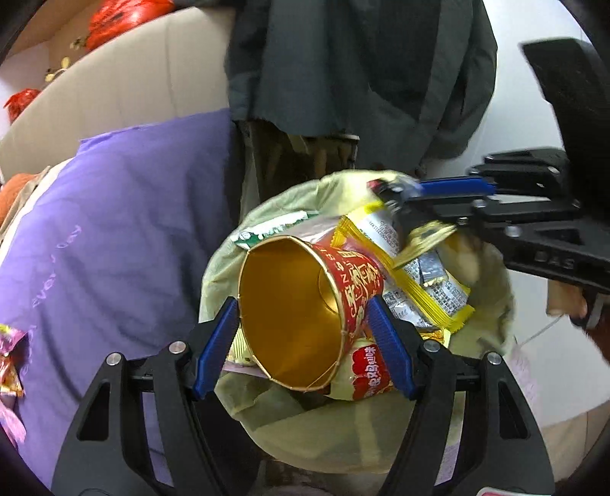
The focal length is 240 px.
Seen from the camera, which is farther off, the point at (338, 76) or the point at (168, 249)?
point at (338, 76)

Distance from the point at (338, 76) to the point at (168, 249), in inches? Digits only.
16.4

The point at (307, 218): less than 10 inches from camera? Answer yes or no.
Yes

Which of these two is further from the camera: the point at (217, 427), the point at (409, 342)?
point at (217, 427)

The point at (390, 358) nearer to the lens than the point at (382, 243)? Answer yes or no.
Yes

